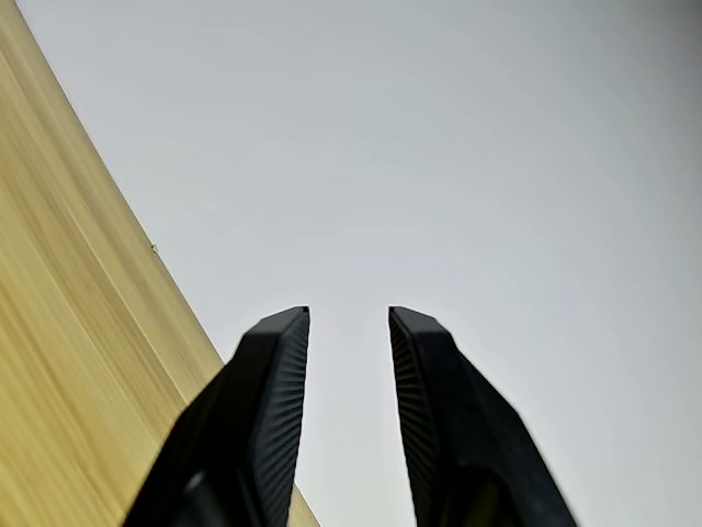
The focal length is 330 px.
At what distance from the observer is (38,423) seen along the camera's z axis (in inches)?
11.65

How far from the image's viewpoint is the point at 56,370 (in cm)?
34.6

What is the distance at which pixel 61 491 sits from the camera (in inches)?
11.10

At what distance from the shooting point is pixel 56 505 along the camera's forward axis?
0.885ft

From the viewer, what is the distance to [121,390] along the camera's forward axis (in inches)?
16.51

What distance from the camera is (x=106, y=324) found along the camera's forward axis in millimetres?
464

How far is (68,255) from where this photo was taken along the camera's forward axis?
46.5 centimetres

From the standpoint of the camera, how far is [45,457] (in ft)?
0.934

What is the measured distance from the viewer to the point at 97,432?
0.351 meters
